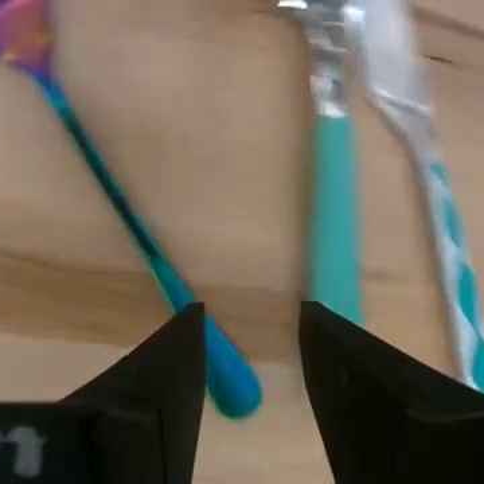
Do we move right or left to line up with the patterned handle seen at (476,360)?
Right
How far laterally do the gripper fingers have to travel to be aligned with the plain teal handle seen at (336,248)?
Right 32 millimeters
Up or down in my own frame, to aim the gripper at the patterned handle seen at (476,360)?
Down
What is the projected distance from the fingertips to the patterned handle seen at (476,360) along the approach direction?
65 millimeters
